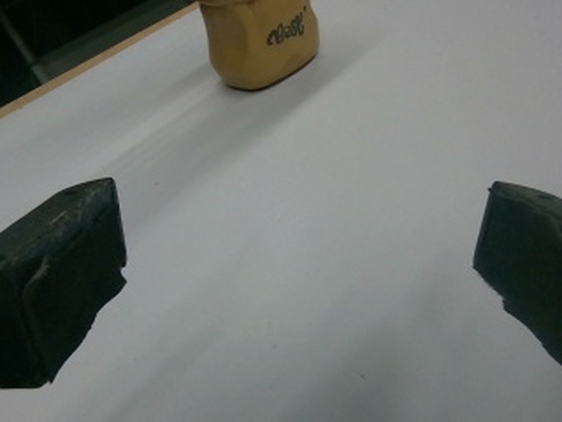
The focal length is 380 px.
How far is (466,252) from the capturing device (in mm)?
150

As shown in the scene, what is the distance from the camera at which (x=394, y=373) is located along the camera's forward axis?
125 mm

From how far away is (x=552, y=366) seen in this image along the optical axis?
117 millimetres

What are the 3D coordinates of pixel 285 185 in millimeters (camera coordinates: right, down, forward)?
(2, -13, 201)

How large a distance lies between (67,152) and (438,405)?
11.27 inches

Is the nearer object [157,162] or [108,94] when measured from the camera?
[157,162]

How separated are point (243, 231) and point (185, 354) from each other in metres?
0.063

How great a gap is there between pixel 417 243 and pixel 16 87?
1.698m

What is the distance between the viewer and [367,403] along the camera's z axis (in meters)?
0.120

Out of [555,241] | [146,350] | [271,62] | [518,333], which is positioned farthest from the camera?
[271,62]

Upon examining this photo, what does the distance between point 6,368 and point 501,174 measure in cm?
18.8

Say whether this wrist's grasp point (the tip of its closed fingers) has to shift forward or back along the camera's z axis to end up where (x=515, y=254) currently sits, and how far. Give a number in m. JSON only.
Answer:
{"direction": "back", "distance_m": 0.030}

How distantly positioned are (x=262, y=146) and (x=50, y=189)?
0.147 meters

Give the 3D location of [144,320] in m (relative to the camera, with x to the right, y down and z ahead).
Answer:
(-0.058, 0.047, 0.160)

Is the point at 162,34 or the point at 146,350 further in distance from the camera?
the point at 162,34

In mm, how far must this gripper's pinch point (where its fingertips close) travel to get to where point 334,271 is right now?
53

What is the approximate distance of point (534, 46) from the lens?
24.0 centimetres

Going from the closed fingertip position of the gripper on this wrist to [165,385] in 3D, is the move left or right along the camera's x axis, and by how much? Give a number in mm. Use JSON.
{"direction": "left", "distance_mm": 49}

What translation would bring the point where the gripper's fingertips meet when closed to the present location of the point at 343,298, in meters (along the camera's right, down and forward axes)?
(0.017, 0.032, 0.036)

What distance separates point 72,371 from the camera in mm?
150

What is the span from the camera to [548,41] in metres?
0.240

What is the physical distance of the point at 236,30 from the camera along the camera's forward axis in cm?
24.9

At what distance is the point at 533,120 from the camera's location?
194 mm

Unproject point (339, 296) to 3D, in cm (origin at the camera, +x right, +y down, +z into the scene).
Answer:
(2.3, 3.3, 14.9)

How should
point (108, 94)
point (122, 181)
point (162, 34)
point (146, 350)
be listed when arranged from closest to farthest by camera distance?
point (146, 350) < point (122, 181) < point (108, 94) < point (162, 34)

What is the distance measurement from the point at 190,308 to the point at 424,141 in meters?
0.143

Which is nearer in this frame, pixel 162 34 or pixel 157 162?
pixel 157 162
